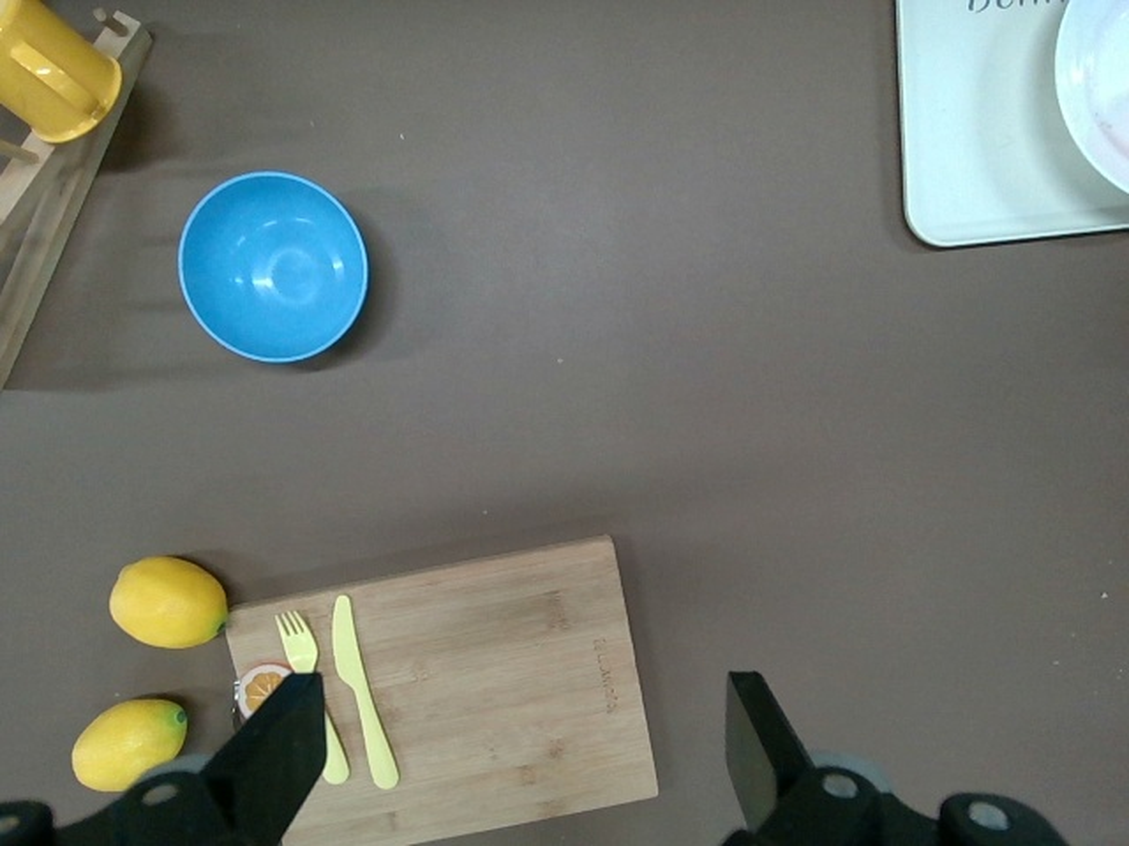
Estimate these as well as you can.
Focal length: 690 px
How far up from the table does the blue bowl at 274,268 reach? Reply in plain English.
As it sits, the blue bowl at 274,268 is 0.050 meters tall.
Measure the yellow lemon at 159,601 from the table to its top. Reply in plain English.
The yellow lemon at 159,601 rises 0.058 meters from the table.
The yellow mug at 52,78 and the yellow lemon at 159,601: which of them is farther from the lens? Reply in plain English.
Of the yellow mug at 52,78 and the yellow lemon at 159,601, the camera is farther from the yellow lemon.
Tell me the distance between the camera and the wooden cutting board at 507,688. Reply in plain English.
From where the picture was taken, the wooden cutting board at 507,688 is about 0.574 meters away.
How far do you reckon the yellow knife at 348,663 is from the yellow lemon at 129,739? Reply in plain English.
The distance from the yellow knife at 348,663 to the yellow lemon at 129,739 is 0.173 meters.
